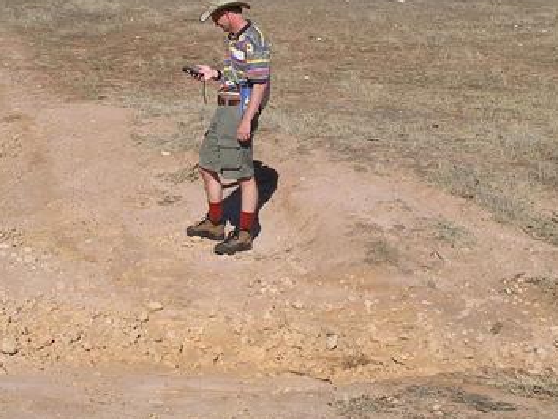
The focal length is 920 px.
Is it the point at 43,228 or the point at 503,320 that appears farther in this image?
the point at 43,228

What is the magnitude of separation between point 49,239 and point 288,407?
2.78 m

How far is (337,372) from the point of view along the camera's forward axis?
5.13m

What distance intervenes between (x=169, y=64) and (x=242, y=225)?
7167 mm

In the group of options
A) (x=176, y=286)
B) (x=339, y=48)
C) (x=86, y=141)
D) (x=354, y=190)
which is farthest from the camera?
(x=339, y=48)

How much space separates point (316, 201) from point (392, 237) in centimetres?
88

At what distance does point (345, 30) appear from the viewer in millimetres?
16333

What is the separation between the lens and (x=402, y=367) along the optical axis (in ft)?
17.1

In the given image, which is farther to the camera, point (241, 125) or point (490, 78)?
point (490, 78)

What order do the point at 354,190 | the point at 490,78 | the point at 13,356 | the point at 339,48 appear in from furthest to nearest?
the point at 339,48 > the point at 490,78 > the point at 354,190 > the point at 13,356

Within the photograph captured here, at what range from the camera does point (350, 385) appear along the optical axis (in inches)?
194

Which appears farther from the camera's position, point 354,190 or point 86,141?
point 86,141

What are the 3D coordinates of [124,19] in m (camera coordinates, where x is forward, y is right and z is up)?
(17.69, -3.01, 3.69)

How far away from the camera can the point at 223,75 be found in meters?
6.16

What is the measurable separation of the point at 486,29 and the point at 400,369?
12618mm

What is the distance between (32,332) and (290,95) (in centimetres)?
608

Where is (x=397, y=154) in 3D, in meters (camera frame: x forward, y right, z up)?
(8.09, 1.04, 0.49)

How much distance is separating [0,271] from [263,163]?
267cm

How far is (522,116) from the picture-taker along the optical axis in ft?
31.9

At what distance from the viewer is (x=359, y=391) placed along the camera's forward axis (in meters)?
4.81

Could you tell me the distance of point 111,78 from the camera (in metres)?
11.8

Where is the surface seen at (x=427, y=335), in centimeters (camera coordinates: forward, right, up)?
(545, 86, -73)

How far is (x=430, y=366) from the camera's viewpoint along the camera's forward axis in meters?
5.20
